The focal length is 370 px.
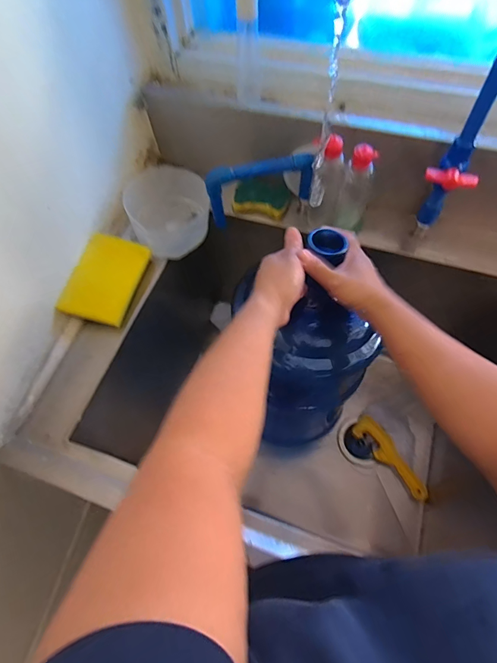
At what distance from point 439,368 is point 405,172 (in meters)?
0.375

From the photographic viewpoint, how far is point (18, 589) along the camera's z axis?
58.0 centimetres

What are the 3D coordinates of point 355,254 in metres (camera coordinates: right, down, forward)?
(0.141, -0.102, 0.490)

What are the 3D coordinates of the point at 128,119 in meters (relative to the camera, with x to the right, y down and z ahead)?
(-0.213, -0.374, 0.654)

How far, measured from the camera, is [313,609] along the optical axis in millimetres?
215

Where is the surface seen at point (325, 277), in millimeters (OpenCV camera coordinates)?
(95, -66, 455)

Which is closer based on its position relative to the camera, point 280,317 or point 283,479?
point 280,317

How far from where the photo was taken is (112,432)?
0.596 meters

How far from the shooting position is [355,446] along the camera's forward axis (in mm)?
872

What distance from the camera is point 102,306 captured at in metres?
0.579

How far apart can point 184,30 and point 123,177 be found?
266 mm

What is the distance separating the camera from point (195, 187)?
689mm

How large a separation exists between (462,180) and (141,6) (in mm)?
566

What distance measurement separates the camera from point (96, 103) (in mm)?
566

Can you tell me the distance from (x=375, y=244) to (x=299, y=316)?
21.3cm

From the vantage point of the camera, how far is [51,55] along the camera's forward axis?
1.530 ft

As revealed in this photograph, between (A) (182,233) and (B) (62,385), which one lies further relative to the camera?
(A) (182,233)

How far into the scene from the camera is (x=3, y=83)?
0.408 m

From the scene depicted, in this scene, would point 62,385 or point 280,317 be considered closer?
point 280,317

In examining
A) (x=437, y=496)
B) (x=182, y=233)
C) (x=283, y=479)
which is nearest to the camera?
(x=182, y=233)

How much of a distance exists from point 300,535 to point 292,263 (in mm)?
328

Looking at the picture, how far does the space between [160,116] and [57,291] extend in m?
0.360

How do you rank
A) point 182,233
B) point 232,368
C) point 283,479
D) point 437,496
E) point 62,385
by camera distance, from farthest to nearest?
point 283,479 → point 437,496 → point 182,233 → point 62,385 → point 232,368
